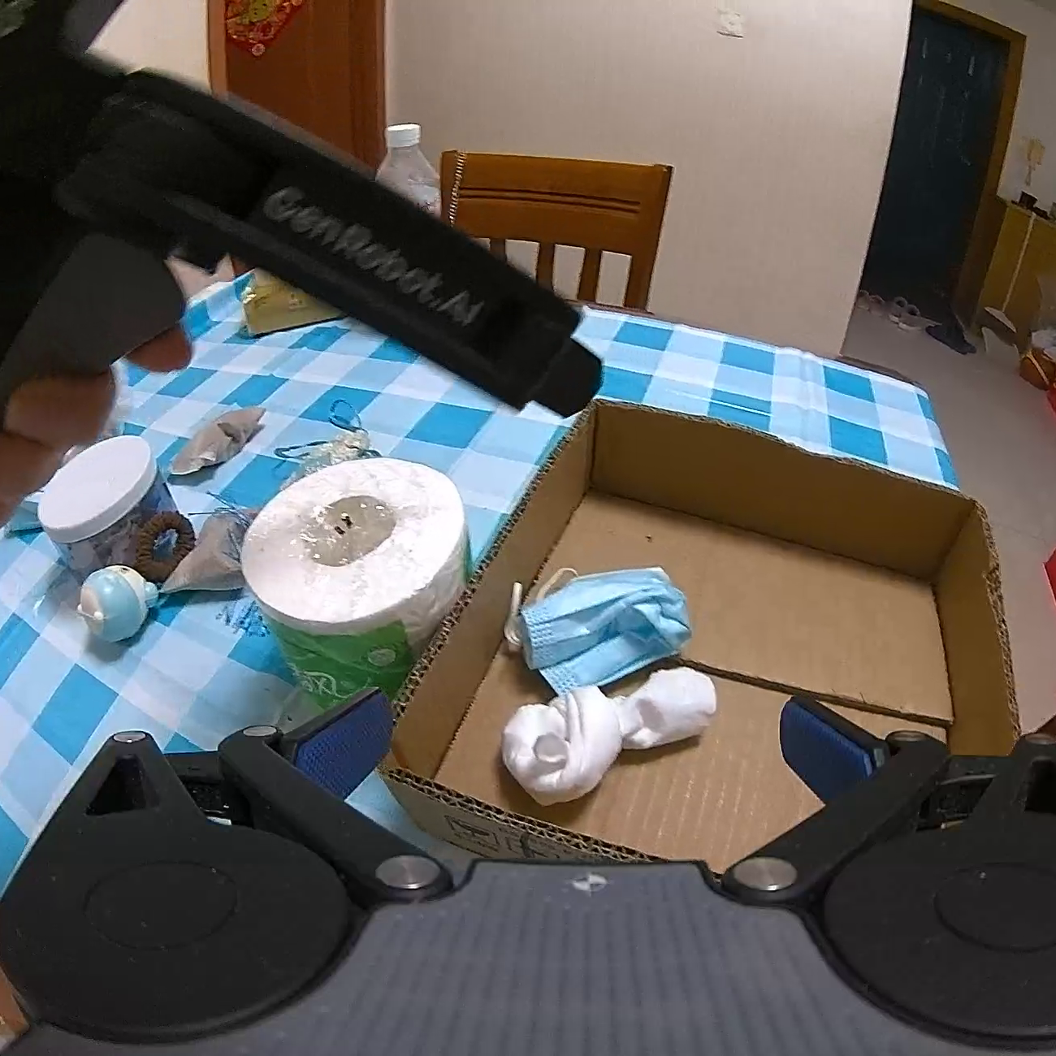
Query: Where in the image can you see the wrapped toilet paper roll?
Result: (358, 569)
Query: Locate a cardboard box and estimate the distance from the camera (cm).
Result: (967, 618), 28.8 cm
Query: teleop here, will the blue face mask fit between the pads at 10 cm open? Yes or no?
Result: yes
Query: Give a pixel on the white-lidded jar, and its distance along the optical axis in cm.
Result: (106, 500), 28.5 cm
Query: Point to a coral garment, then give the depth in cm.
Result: no coral garment in this image
